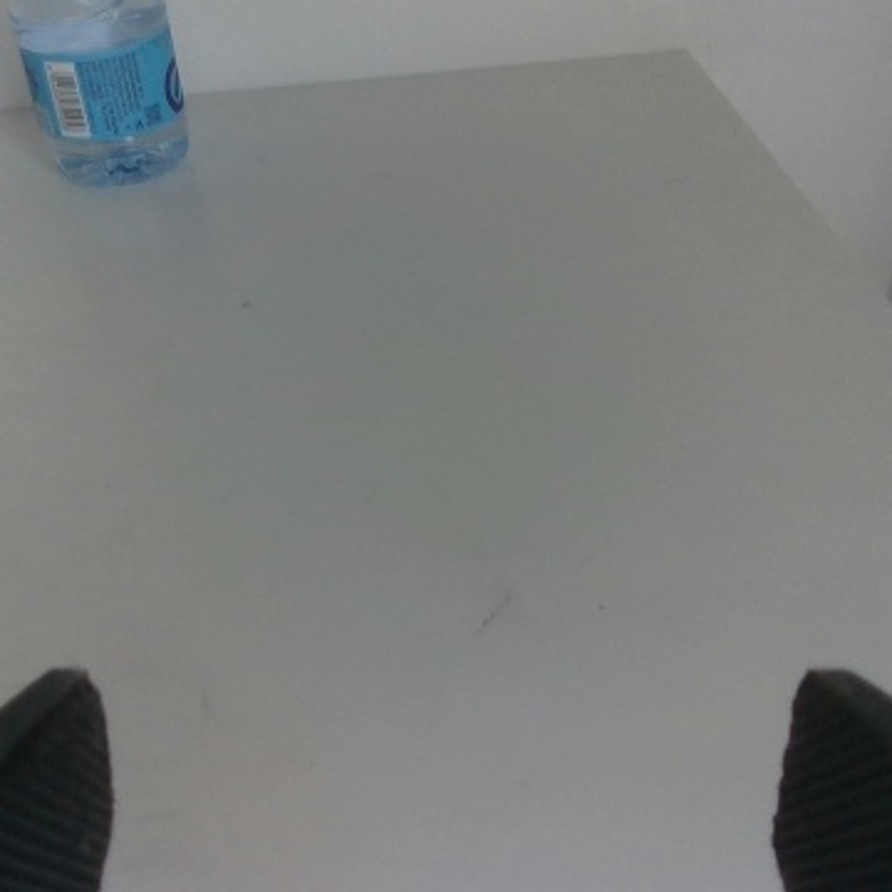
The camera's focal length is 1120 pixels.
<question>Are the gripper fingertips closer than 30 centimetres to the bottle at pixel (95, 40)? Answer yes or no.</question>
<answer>No</answer>
